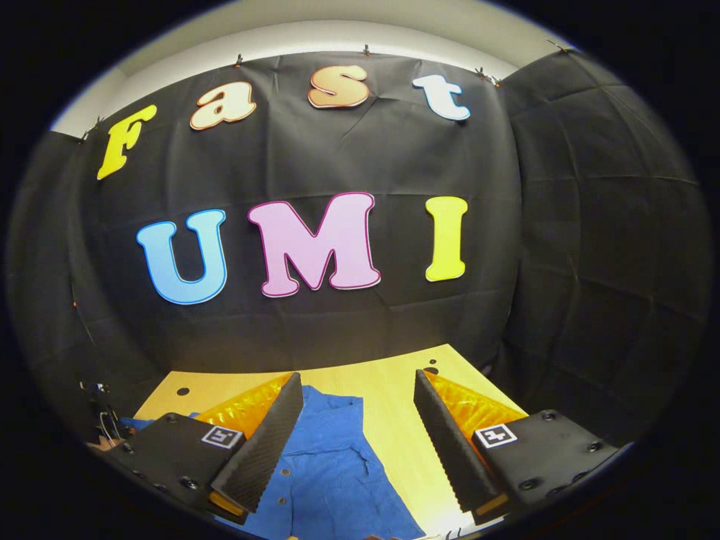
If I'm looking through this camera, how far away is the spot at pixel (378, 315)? 0.754 metres.
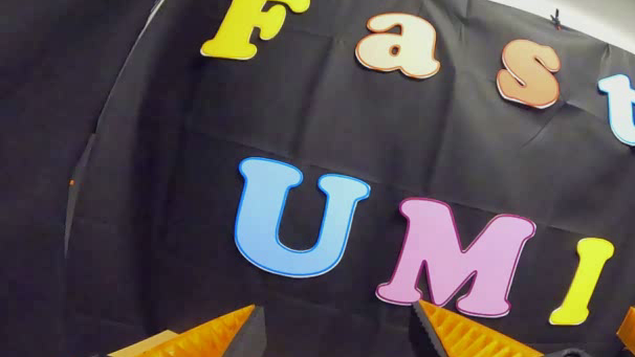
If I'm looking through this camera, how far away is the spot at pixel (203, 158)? 0.872 metres.
